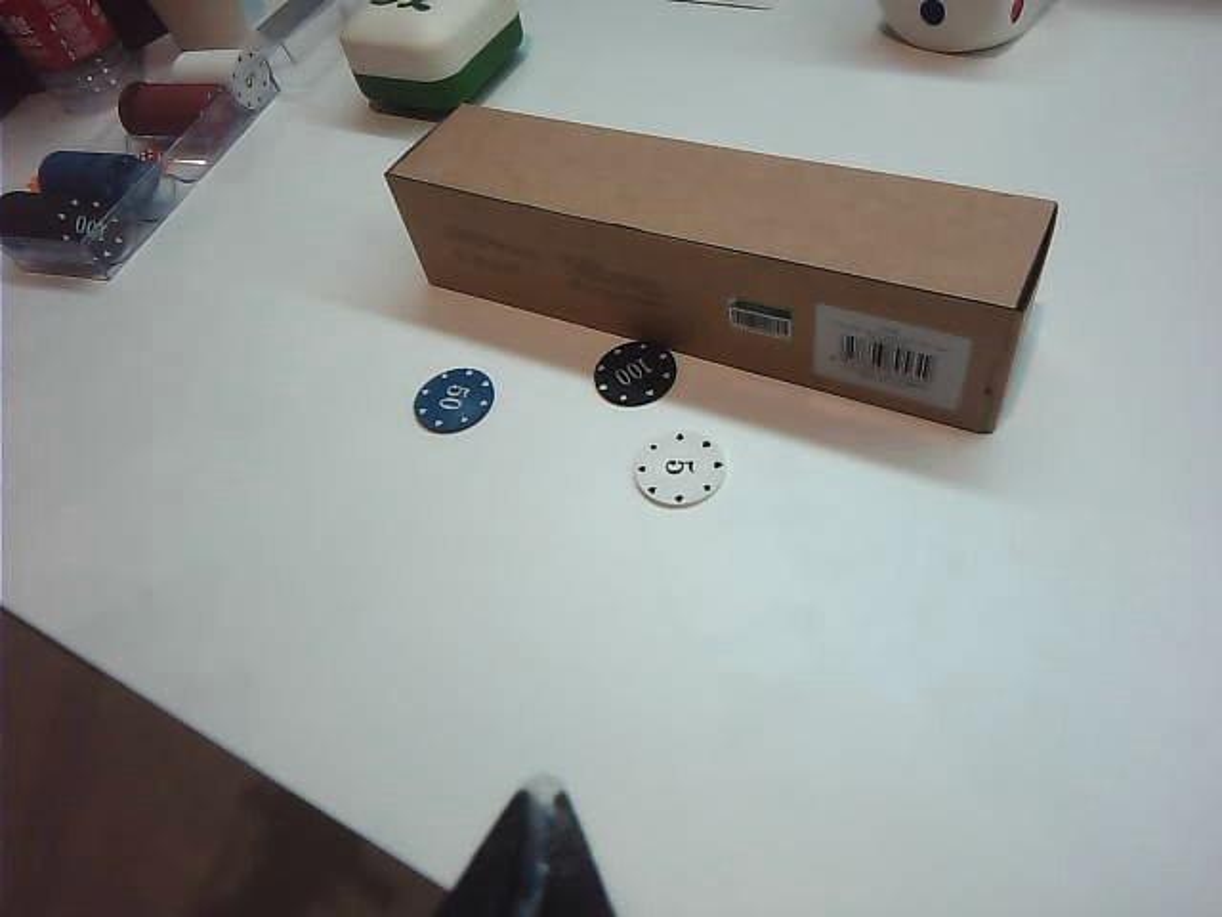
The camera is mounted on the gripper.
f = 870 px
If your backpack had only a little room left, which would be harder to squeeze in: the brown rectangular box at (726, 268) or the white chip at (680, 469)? The brown rectangular box.
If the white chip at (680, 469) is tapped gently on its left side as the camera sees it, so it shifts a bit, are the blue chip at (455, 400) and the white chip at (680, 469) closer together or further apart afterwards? Further apart.
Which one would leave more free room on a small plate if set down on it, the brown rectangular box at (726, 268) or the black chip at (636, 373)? The black chip.
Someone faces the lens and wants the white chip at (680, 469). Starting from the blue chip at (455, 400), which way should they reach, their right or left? Left.
